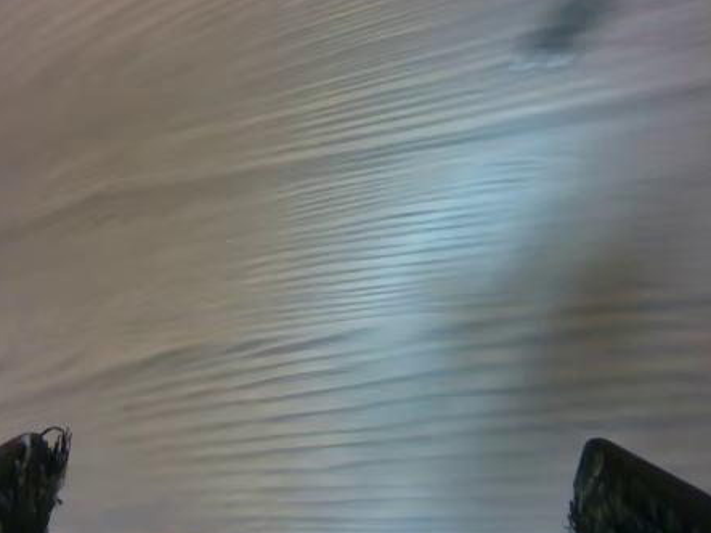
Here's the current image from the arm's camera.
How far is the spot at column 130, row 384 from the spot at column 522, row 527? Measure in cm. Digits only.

23.3

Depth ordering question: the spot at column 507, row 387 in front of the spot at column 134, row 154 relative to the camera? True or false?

True.

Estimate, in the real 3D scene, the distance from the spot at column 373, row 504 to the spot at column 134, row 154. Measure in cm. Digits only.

23.9

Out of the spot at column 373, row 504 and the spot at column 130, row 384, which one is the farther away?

spot at column 130, row 384

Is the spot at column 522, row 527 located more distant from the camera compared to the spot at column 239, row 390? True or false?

False.

